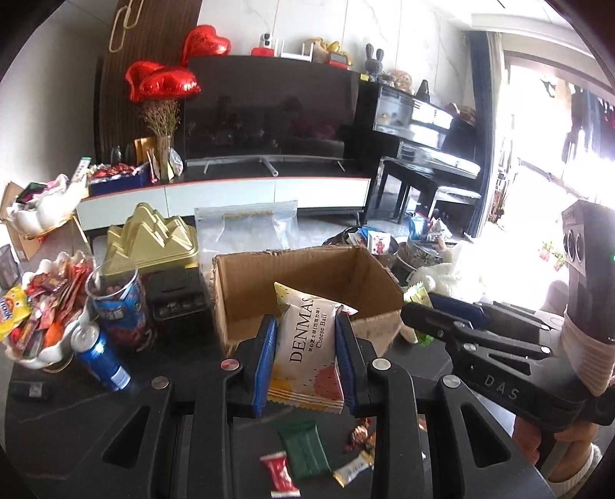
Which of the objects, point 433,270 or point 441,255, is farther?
point 441,255

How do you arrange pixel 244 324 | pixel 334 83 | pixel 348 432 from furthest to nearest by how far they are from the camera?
pixel 334 83
pixel 244 324
pixel 348 432

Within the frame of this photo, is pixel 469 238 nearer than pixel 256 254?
No

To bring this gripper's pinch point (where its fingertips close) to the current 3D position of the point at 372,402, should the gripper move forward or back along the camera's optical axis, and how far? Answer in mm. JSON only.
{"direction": "back", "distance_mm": 67}

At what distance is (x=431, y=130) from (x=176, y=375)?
7.390 feet

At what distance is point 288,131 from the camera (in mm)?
1432

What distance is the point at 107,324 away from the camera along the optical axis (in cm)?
25.6

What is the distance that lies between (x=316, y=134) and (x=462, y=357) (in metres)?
1.704

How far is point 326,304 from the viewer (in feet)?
0.403

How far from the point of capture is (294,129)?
4.708 feet

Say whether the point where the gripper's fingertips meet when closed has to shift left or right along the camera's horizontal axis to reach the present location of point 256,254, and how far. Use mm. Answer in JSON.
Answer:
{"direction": "left", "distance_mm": 68}

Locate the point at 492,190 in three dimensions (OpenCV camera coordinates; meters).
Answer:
(1.795, -0.680, 1.658)

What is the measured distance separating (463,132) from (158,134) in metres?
2.588

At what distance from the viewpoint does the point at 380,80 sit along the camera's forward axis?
135.5 cm

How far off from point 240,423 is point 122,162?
5.453 ft

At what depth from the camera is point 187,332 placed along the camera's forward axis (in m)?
0.358

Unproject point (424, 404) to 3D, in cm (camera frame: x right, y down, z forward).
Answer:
(4.1, 4.9, 6.1)

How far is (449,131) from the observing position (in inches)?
65.05

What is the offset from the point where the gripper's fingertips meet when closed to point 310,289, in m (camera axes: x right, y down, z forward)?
(0.011, 0.015, 0.277)

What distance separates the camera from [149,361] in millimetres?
309

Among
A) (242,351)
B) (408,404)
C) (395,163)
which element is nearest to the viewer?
(408,404)

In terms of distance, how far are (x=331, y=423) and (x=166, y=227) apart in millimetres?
434

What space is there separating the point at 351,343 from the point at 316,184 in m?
1.423

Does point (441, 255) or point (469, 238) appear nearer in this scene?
point (441, 255)

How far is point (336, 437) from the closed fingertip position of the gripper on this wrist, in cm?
25.2

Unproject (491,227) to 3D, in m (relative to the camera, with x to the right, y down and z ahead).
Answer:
(2.641, -0.478, 2.559)

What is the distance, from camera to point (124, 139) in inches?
42.60
